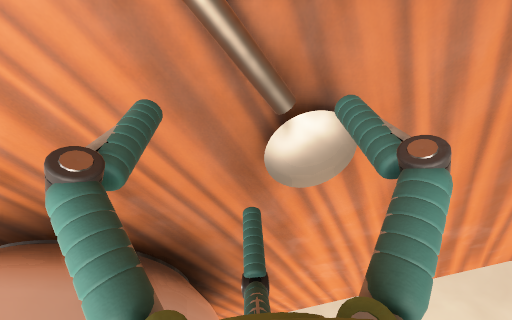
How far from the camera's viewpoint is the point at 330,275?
14.02 inches

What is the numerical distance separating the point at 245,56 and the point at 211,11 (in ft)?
0.08

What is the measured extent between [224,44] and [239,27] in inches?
0.42

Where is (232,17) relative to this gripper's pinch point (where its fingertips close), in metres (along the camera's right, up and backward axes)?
(-0.008, 0.063, 0.027)

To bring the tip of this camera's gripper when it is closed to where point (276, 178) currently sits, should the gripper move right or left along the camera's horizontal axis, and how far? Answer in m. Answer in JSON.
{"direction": "right", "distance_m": 0.019}

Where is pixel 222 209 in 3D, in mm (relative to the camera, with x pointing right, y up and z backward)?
(-34, -51, -222)

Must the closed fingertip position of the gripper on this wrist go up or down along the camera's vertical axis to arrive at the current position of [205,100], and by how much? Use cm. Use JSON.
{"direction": "up", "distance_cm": 3.4}

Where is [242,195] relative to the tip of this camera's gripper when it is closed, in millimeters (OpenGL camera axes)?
(-10, -39, -79)

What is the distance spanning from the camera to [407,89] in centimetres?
14.7

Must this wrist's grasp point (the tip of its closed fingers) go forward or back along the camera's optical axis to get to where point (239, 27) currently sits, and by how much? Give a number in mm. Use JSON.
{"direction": "back", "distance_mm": 24}

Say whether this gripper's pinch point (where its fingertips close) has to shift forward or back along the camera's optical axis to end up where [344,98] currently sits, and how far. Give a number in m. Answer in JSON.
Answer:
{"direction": "back", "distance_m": 0.023}

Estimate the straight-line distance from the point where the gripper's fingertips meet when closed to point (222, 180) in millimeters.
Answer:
73

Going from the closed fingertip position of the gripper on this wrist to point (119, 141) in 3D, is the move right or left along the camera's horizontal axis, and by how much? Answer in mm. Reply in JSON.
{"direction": "left", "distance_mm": 45}

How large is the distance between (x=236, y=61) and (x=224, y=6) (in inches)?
0.96

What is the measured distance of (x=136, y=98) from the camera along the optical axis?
13.9 centimetres

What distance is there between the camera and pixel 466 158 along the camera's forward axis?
19.5cm

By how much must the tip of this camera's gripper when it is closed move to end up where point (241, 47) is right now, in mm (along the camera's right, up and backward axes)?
(-4, 52, 20)

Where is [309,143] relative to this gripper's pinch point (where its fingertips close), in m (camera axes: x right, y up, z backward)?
(0.039, 0.006, -0.017)

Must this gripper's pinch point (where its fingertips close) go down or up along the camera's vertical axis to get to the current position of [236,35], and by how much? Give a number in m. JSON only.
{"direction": "up", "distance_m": 0.056}

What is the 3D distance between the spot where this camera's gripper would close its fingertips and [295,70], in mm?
58
